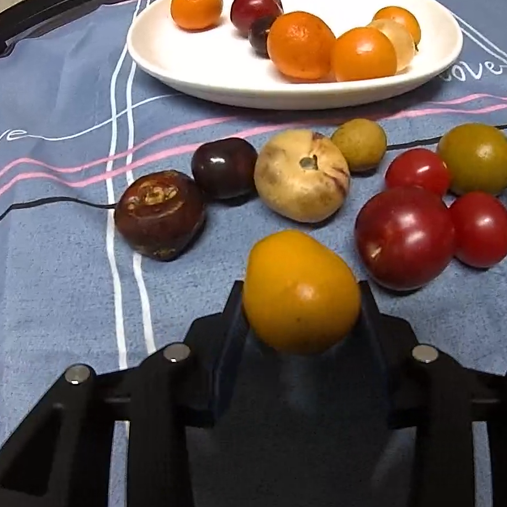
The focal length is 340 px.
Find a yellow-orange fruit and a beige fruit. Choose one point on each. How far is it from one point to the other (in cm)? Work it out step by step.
Yellow-orange fruit: pixel (300, 291), depth ≈ 9.5 cm
Beige fruit: pixel (302, 181), depth ≈ 13.4 cm
Offset in the image plane ≈ 3.4 cm
Depth offset = 13.4 - 9.5 = 3.9 cm
Distance = sqrt(offset in the image plane^2 + depth offset^2) = sqrt(3.4^2 + 3.9^2) = 5.2 cm
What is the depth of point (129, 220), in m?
0.130
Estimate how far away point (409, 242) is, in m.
0.110
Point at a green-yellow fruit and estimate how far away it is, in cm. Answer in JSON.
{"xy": [476, 158], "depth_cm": 13.6}
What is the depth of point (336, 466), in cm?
8.9
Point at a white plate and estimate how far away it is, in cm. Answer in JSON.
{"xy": [199, 67], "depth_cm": 21.8}
